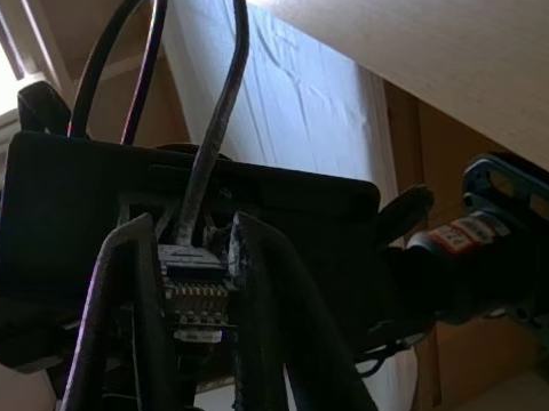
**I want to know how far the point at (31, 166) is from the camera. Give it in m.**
Roughly 0.19 m from the viewpoint.

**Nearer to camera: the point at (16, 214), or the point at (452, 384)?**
That would be the point at (16, 214).

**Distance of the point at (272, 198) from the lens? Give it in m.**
Somewhere near 0.21 m.

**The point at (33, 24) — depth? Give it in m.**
Approximately 2.17 m.

